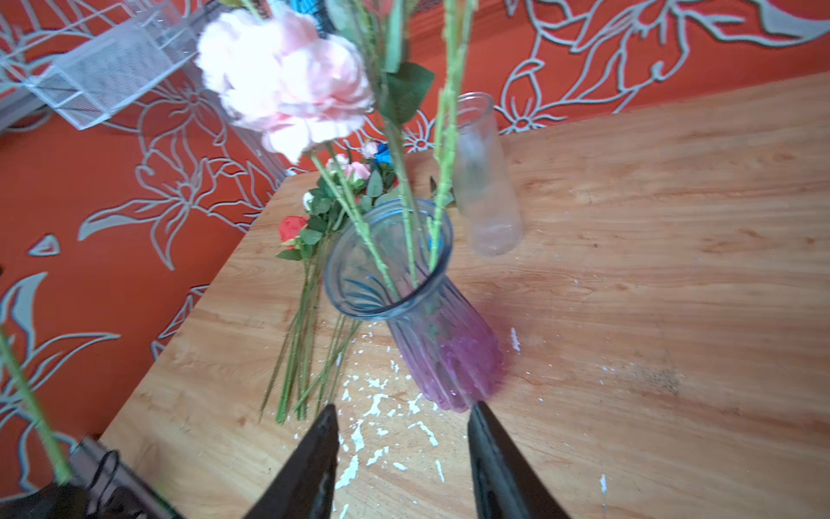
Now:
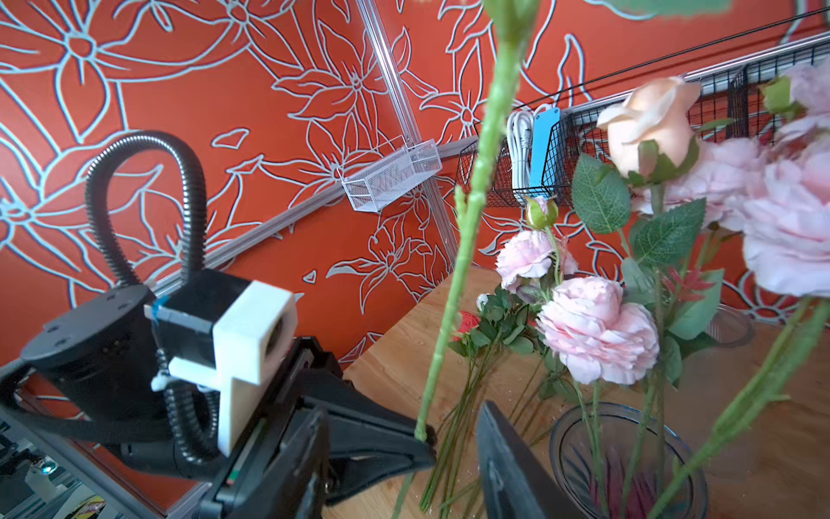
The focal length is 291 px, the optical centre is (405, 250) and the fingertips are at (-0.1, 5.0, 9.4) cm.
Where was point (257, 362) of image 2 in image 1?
out of view
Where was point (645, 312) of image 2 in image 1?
[344, 44]
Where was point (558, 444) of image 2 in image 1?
[334, 270]
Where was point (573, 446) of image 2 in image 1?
[352, 264]
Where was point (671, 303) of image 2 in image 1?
[376, 32]
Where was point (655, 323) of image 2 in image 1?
[358, 54]
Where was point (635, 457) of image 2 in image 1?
[410, 244]
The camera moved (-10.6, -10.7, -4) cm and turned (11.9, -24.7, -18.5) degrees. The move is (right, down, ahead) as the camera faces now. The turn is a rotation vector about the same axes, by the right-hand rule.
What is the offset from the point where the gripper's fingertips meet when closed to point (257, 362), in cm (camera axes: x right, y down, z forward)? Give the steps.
In image 1: out of view, so can't triangulate
Depth: about 12.0 cm
Right of the camera: about -6.1 cm
Down from the camera: about 4.3 cm
From the fingertips = (right, down, depth) - fingertips = (-6.1, 4.3, 12.0) - (-0.1, 5.0, 9.4) = (-6.0, -0.7, 2.6) cm
Would the fingertips close on that exact spot? no
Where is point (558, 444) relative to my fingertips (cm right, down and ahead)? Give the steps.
In image 1: (334, 270)
Lens distortion: small, but non-square pixels can throw off triangulation
Depth: about 26.2 cm
Right of the camera: about 13.9 cm
Down from the camera: about 16.4 cm
From the fingertips = (right, down, depth) - fingertips = (13.9, 16.4, 26.2) - (-0.1, 5.0, 9.4) = (14.0, 11.4, 16.8) cm
Would the fingertips close on that exact spot? no
